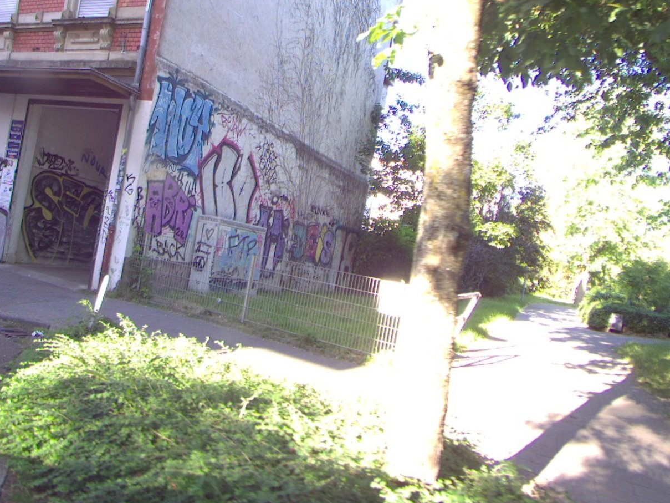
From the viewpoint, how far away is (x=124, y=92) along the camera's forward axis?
29.5 feet

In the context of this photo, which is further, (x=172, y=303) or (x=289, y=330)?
(x=172, y=303)

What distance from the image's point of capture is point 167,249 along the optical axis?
10.3 m

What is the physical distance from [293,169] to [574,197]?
35.9 metres

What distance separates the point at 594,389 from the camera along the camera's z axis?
31.2 feet

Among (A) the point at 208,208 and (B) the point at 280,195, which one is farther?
(B) the point at 280,195

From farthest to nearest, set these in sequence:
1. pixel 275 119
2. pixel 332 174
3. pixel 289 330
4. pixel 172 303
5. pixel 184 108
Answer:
1. pixel 332 174
2. pixel 275 119
3. pixel 184 108
4. pixel 172 303
5. pixel 289 330

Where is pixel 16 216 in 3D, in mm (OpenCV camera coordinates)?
(-6549, -690, 10583)

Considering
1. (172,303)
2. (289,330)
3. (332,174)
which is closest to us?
(289,330)

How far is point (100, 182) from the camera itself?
1253 cm

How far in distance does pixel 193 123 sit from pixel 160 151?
3.50 feet

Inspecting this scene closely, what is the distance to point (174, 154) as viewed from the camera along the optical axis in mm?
10063

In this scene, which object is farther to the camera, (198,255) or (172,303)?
(198,255)

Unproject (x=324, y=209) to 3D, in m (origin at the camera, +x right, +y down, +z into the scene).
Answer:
(-0.36, -1.23, 16.96)

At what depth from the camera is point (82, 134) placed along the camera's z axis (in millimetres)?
11842

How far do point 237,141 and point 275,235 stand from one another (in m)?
3.07

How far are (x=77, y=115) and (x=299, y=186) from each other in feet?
19.7

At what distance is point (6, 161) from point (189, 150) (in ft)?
13.0

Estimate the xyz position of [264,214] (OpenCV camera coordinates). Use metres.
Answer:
(-1.81, -0.90, 13.63)

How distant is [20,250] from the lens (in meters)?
10.9

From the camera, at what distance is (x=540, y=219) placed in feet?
110

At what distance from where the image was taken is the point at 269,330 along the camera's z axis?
8.34 meters

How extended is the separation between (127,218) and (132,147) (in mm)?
1230
